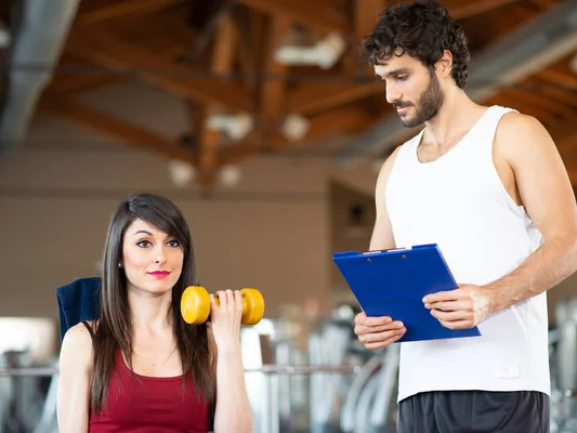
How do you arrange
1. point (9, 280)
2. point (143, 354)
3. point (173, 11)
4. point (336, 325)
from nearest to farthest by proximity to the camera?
point (143, 354)
point (336, 325)
point (173, 11)
point (9, 280)

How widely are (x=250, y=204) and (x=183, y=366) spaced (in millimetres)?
15707

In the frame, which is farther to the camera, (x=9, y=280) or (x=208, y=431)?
(x=9, y=280)

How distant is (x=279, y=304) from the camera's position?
17796 mm

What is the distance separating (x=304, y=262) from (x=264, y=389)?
13975 millimetres

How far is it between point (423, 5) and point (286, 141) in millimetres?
13022

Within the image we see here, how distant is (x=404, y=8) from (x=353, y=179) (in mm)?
16827

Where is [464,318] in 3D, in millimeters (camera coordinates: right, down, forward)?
(275, 160, 1690)

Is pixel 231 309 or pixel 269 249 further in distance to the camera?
pixel 269 249

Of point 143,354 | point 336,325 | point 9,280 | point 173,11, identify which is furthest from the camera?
point 9,280

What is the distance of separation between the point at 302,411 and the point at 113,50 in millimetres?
4021

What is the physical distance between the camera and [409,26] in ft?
6.14

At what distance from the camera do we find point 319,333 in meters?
11.4

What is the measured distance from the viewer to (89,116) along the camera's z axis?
14.8 meters

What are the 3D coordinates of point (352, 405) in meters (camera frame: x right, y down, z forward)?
(0.45, 1.32, 7.56)

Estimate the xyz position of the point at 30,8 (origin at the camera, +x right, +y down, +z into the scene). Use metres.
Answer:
(-1.96, -1.59, 8.21)

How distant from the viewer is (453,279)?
66.3 inches

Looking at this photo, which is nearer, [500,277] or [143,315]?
[500,277]

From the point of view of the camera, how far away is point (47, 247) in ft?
55.6

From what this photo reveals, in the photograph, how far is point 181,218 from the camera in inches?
85.3

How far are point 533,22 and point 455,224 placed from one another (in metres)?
7.82

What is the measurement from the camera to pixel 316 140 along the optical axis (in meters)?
18.1

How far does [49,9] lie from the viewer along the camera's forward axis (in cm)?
780
